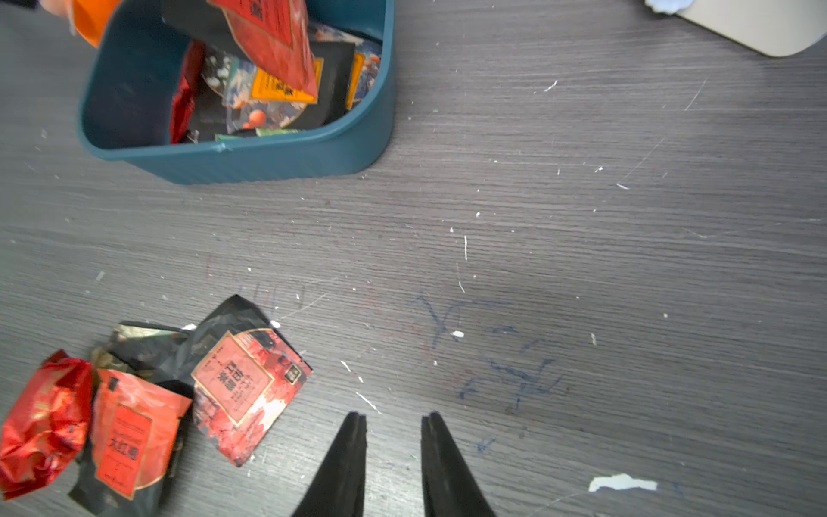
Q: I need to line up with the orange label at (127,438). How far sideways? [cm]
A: left by 19.3 centimeters
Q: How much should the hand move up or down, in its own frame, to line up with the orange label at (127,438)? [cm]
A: down by 10.7 centimeters
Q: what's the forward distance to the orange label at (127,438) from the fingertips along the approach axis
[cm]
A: 6.4 centimeters
